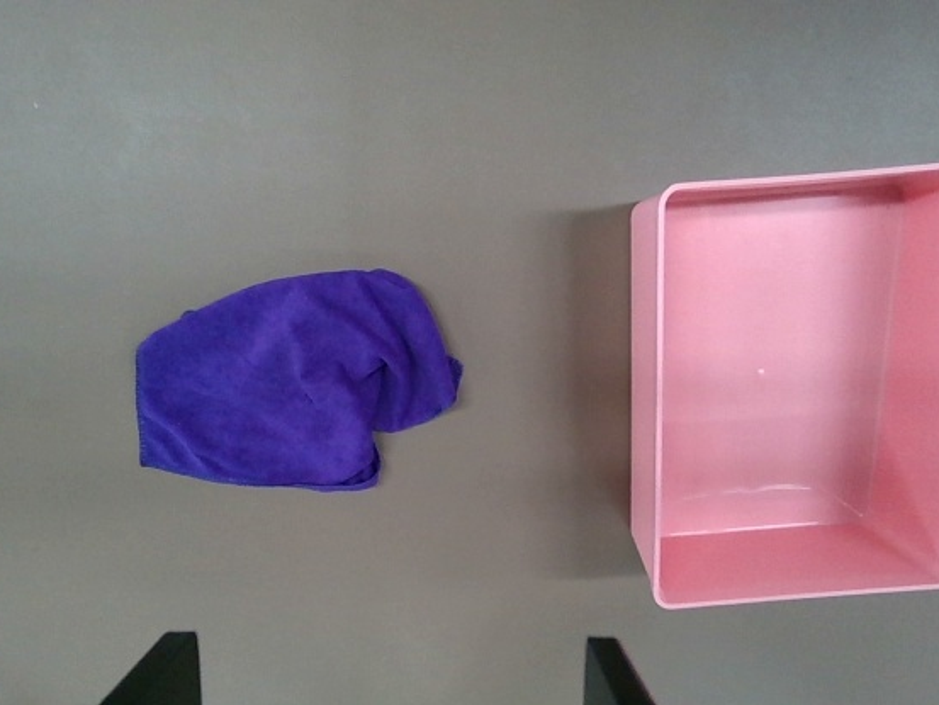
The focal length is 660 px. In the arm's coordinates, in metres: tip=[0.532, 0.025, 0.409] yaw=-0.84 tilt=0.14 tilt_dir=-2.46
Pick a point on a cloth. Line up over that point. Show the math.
Cloth: at (270, 389)
Spot straight below the gripper: (427, 361)
Gap right in the image ≈ -0.137 m
Gap up in the image ≈ -0.025 m
Image right, in the arm's axes = (cos(yaw), sin(yaw)) = (cos(-0.84), sin(-0.84)) = (0.667, -0.745)
Image up, in the arm's axes = (-sin(yaw), cos(yaw)) = (0.745, 0.667)
Move = gap right · image right + gap up · image up = -0.137 · (0.667, -0.745) + (-0.025) · (0.745, 0.667) = (-0.110, 0.085) m
Target = tip + move = (0.532, 0.025) + (-0.110, 0.085) = (0.422, 0.110) m
Length of the move = √((-0.110)² + 0.085²) = 0.139 m
Already lined up (within 0.02 m)? 0.139 ≥ 0.02, so no
